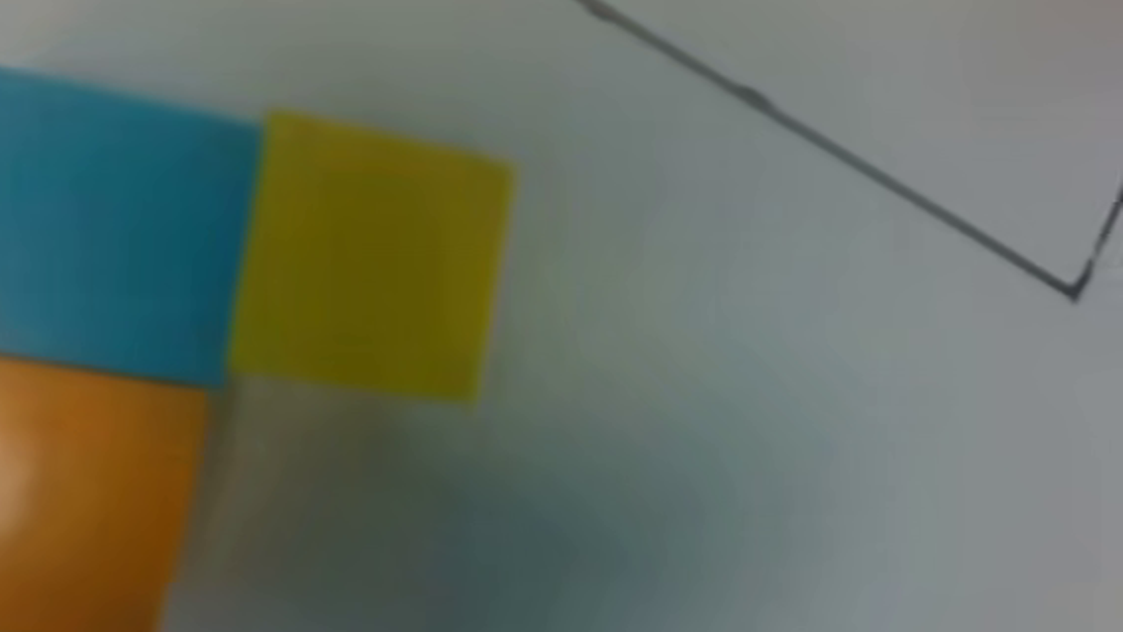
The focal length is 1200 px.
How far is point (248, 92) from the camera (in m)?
0.223
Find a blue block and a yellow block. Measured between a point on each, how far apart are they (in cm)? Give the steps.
Blue block: pixel (90, 264), depth ≈ 17.9 cm
Yellow block: pixel (345, 266), depth ≈ 19.3 cm
Difference in the image plane ≈ 3.6 cm
Depth difference = 19.3 - 17.9 = 1.4 cm
Total distance = √(difference in the image plane² + depth difference²) = √(3.6² + 1.4²) = 3.9 cm
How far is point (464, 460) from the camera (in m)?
0.241
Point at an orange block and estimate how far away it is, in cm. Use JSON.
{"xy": [38, 492], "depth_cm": 17.9}
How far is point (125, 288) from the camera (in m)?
0.180
